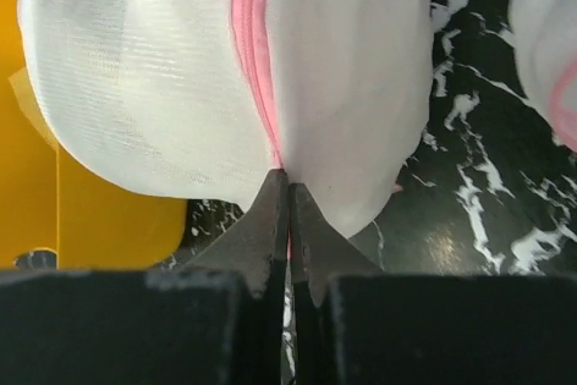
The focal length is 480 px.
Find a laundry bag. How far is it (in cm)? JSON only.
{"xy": [220, 38], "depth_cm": 14.6}
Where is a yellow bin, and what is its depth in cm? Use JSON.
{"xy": [16, 197], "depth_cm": 44.4}
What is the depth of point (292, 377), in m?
0.108
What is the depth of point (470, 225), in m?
0.253
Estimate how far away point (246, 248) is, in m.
0.088
